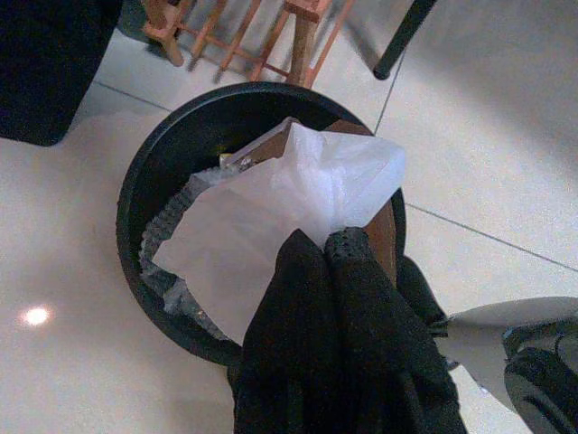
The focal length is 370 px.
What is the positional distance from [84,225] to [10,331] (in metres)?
0.174

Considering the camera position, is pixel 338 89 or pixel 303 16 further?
pixel 338 89

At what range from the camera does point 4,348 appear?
1.658ft

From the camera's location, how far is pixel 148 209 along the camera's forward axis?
13.68 inches

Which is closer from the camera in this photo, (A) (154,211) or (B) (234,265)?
(B) (234,265)

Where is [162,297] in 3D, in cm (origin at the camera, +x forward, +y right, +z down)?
(31.5, -11.2, 7.0)

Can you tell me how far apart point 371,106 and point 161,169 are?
37.6cm

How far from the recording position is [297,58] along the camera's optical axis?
403mm

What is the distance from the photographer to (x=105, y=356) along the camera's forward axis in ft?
1.672

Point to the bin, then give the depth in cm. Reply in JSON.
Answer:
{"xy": [144, 193], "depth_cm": 33.6}

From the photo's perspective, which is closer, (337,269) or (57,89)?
(337,269)

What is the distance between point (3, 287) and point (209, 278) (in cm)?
53.8

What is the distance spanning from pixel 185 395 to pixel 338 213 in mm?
505

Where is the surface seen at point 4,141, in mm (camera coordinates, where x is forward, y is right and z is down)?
(528, -416, -109)

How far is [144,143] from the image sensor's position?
1.044 ft

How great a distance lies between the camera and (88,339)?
511mm

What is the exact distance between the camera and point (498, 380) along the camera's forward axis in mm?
315

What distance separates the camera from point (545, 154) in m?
0.619
